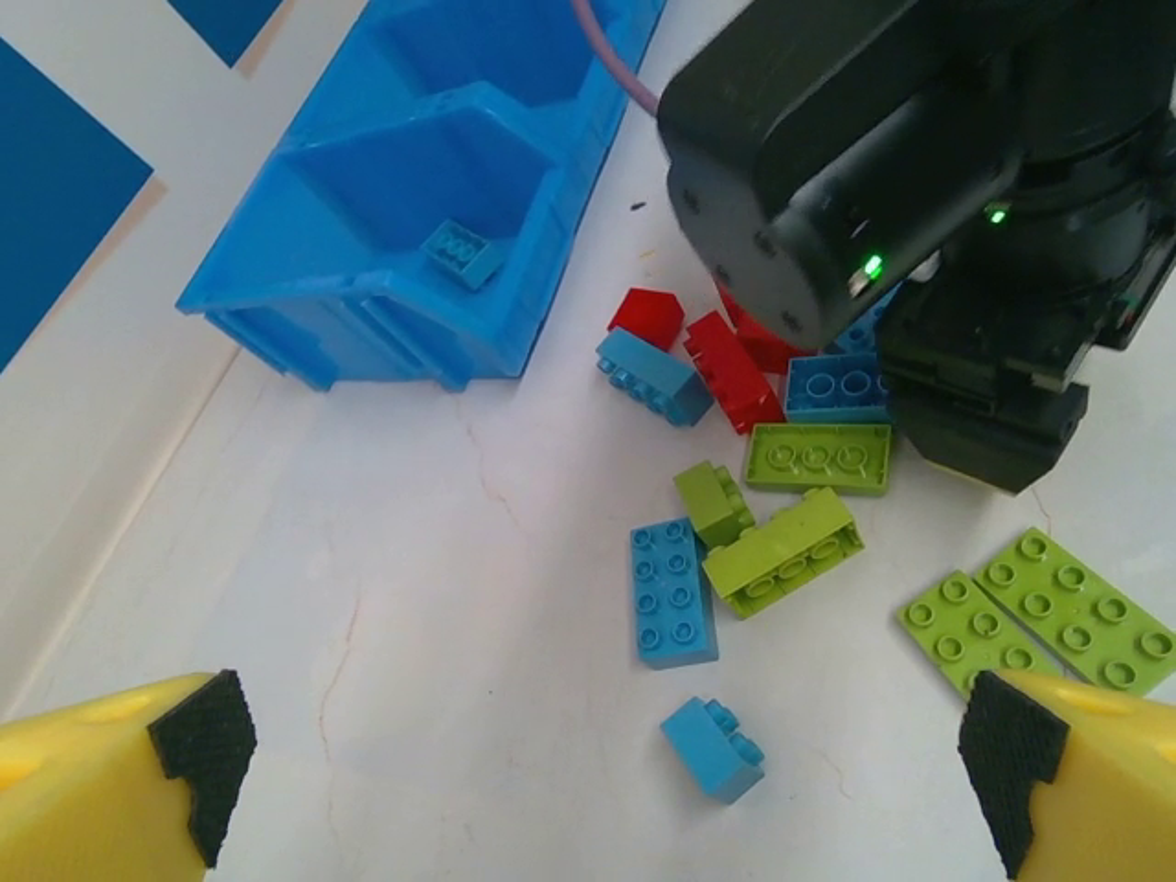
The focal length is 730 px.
Which half of the frame is the better place to drop a tool that must not touch the loose legos, left or right?
=> Left
Was the camera aimed too far left to have the loose legos centred?
=> Yes
